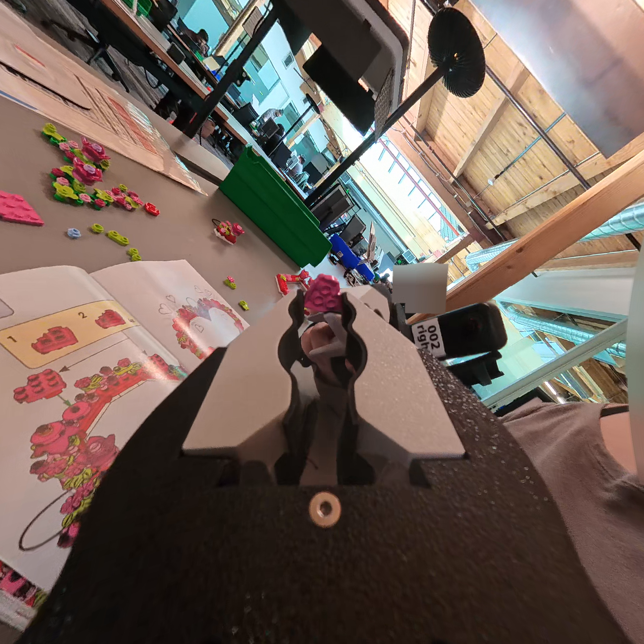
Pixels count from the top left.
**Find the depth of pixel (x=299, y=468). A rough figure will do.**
Its depth is about 23 cm.

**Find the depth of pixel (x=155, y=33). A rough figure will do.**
Its depth is about 167 cm.

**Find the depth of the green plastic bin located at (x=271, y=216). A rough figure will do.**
Its depth is about 63 cm.

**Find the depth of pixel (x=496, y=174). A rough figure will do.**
Its depth is about 463 cm.

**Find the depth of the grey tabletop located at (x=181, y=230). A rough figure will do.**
Its depth is about 34 cm.

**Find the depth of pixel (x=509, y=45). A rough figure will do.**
Its depth is about 165 cm.

